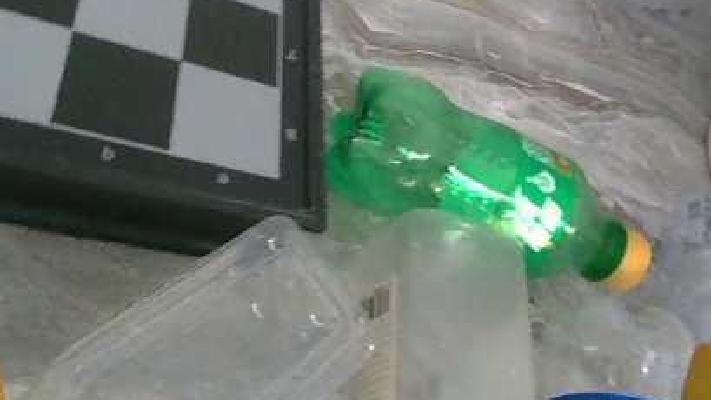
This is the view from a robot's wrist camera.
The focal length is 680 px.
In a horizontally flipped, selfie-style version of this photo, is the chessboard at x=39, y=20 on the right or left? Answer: right
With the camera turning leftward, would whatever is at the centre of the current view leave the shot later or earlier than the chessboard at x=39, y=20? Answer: earlier
